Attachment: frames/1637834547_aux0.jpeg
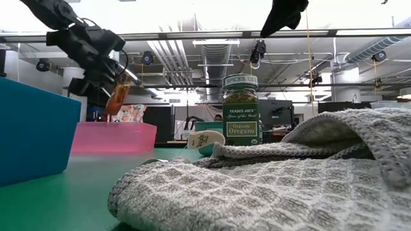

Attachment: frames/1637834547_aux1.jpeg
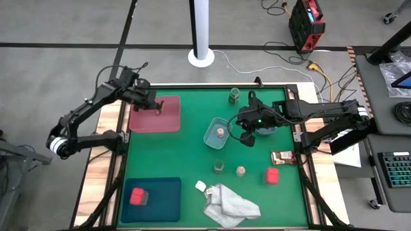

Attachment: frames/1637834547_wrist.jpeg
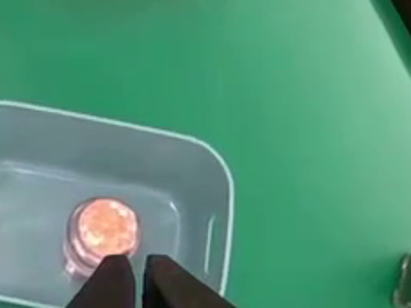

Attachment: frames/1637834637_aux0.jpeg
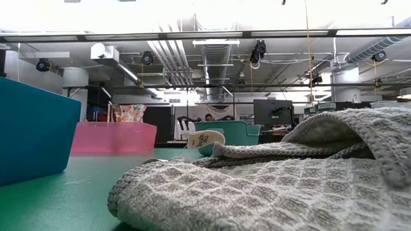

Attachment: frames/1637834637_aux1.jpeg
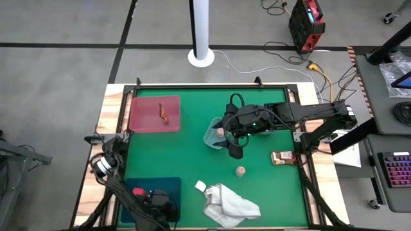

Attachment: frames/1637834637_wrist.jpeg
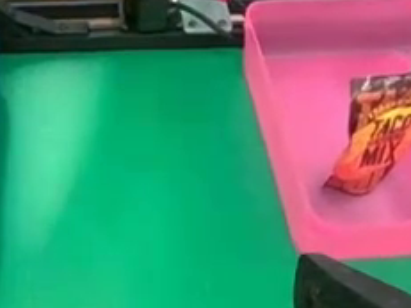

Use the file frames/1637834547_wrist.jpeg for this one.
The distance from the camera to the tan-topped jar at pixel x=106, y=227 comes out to 29 cm.
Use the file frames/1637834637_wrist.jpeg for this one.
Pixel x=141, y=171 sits 52 cm from the camera.
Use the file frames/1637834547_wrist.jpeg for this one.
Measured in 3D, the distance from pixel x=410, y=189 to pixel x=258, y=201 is 11 cm.
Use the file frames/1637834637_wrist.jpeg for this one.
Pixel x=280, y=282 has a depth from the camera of 47 cm.
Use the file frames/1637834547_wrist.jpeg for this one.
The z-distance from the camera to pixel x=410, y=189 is 43 cm.
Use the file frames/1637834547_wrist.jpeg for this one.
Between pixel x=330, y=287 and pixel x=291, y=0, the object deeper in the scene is pixel x=291, y=0.
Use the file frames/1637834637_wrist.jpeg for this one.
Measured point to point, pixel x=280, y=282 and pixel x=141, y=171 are 15 cm apart.
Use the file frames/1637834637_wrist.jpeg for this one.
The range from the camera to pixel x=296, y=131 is 57 cm.
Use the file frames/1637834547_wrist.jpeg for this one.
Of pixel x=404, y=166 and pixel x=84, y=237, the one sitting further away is pixel x=404, y=166.
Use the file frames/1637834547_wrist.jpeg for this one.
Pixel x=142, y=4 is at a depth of 43 cm.
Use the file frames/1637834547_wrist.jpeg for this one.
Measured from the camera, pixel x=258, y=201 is 39 cm away.
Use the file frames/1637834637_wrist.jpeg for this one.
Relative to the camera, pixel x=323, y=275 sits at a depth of 10 cm.
